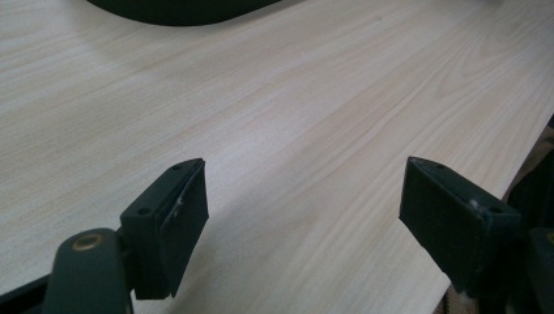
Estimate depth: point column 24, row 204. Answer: approximately 115 millimetres
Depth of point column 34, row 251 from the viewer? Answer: approximately 109 millimetres
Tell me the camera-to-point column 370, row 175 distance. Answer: approximately 160 millimetres
